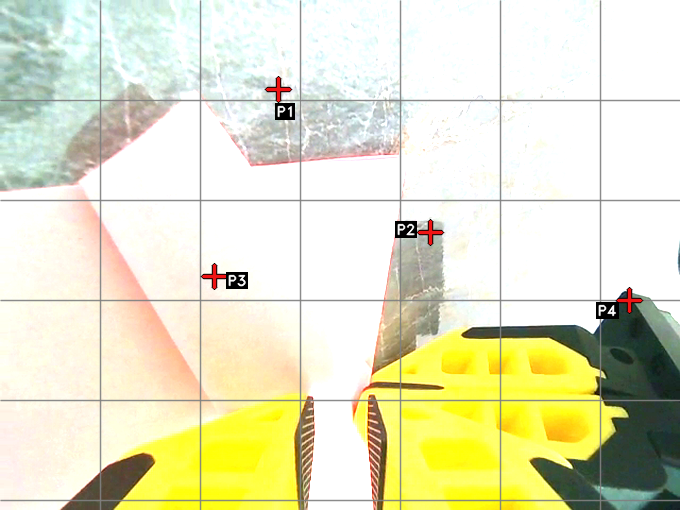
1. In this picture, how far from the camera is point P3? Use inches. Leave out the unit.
2.9
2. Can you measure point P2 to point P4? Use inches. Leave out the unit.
2.9
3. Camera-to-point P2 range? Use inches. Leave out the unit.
4.8
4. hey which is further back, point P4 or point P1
point P4
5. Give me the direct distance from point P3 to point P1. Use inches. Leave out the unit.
1.4
